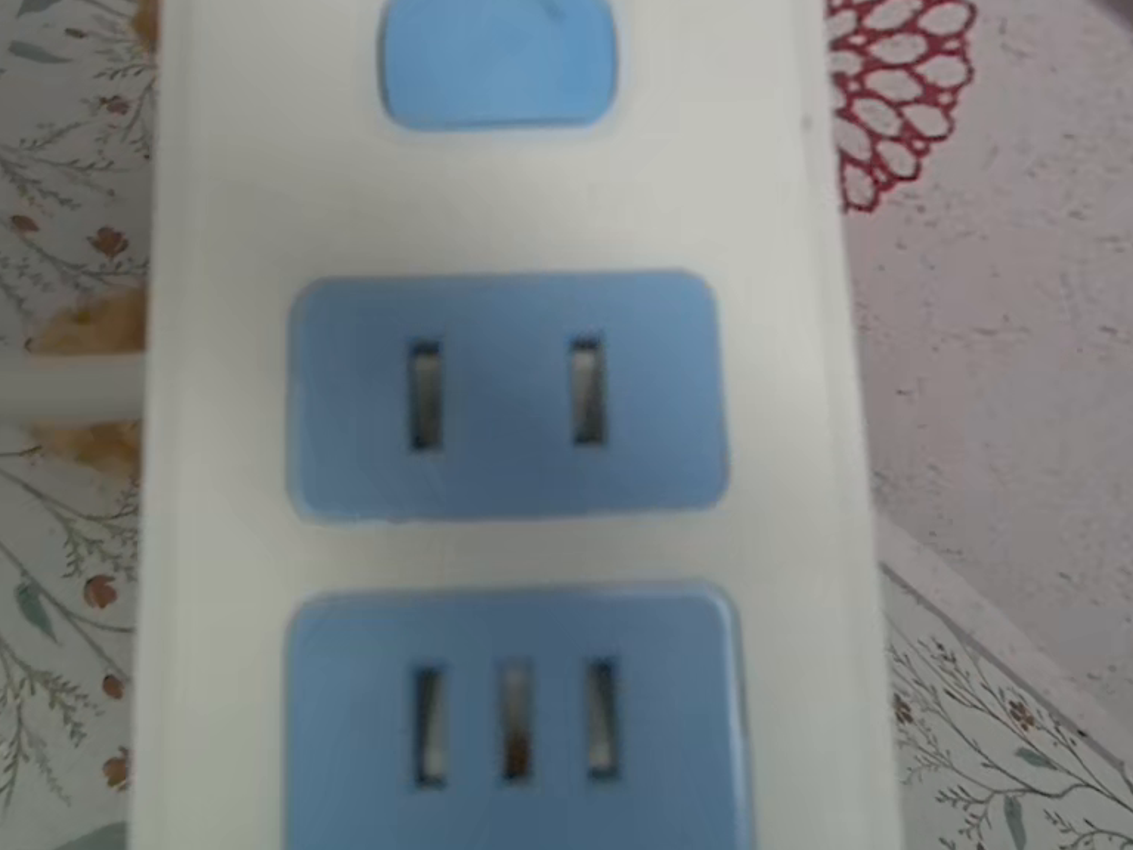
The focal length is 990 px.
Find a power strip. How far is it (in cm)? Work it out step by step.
Position in the image: (525, 423)
Edges: (146, 453), (861, 445)
Span in pixels = √((861 - 146)² + (453 - 445)²) = 715 px
Actual span ≈ 5.6 cm
Distance = focal length × actual span / span in pixels = 990 × 5.6 / 715 = 7.8 cm
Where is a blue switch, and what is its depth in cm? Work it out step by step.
Position in the image: (504, 48)
Edges: (382, 59), (615, 49)
Span in pixels = √((615 - 382)² + (59 - 49)²) = 233 px
Actual span ≈ 2.1 cm
Distance = focal length × actual span / span in pixels = 990 × 2.1 / 233 = 8.9 cm
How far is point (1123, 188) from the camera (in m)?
0.461
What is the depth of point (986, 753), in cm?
50.3
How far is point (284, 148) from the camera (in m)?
0.084
